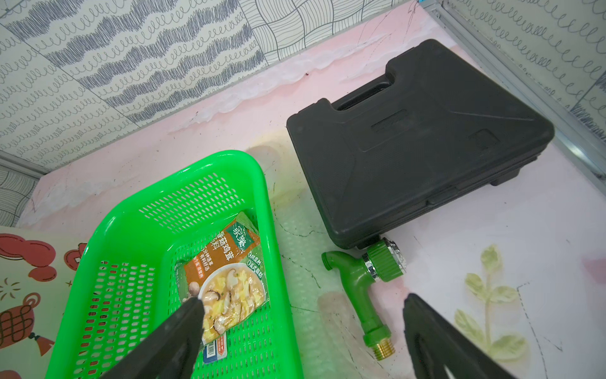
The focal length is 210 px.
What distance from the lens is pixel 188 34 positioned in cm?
45.0

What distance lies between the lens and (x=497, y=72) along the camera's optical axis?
0.341m

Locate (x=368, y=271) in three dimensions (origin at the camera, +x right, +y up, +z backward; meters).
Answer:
(0.072, -0.084, -0.223)

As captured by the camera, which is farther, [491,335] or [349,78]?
[349,78]

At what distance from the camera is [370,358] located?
0.702ft

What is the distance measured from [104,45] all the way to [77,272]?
0.434 m

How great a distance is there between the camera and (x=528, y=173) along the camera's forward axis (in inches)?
9.39

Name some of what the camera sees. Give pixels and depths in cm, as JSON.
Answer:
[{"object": "green perforated plastic basket", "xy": [209, 160], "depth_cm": 27.7}, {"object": "black plastic tool case", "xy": [420, 138], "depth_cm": 22.9}]

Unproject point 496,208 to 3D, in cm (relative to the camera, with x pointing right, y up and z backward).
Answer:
(21.7, -2.4, -23.5)

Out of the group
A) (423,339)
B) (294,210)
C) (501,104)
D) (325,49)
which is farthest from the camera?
(325,49)

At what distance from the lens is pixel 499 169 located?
0.679 ft

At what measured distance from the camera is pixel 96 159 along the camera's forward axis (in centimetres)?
58.7

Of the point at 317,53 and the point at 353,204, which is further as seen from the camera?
the point at 317,53

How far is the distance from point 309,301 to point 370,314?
73mm

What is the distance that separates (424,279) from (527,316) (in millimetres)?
82

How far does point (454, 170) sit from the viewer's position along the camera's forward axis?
0.671 ft

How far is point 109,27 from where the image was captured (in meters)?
0.420

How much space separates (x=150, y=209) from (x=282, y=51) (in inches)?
16.85
